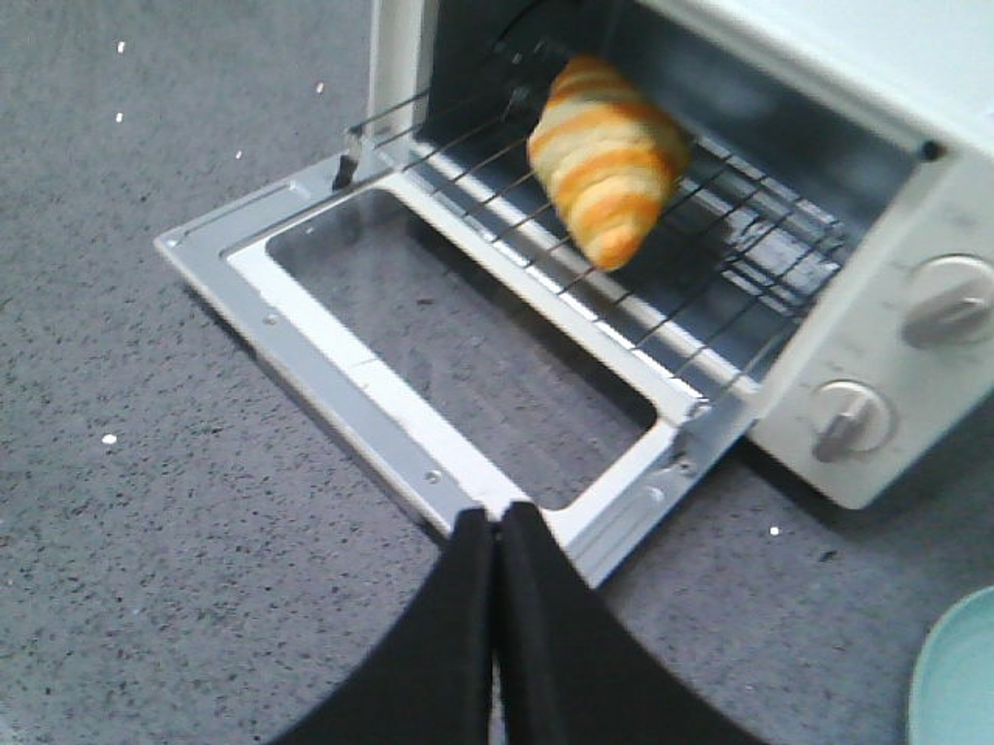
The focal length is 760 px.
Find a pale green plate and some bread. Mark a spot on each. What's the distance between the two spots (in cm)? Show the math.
Pale green plate: pixel (951, 706), depth ≈ 33.4 cm
Bread: pixel (609, 155), depth ≈ 36.9 cm
Gap across the image ≈ 28.9 cm
Depth gap = 36.9 - 33.4 = 3.5 cm
Distance = √(gap across the image² + depth gap²) = √(28.9² + 3.5²) = 29.1 cm
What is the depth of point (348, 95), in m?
0.576
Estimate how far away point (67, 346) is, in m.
0.383
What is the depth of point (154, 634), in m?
0.303
